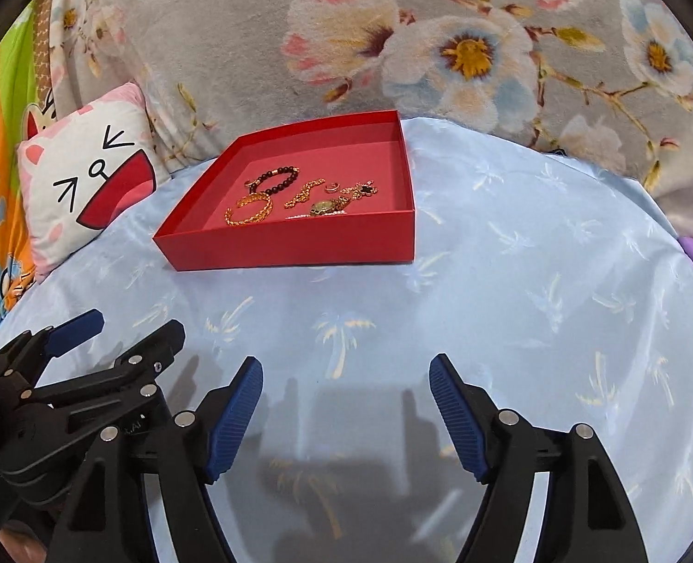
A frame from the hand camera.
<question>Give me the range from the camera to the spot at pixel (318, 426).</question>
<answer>13.9 cm</answer>
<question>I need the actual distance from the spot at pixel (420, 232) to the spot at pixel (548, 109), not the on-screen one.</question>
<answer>29.2 cm</answer>
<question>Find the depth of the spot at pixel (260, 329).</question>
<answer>19.4 cm</answer>
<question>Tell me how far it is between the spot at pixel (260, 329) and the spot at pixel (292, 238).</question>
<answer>7.2 cm</answer>
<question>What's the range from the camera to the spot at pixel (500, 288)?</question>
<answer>19.2 cm</answer>
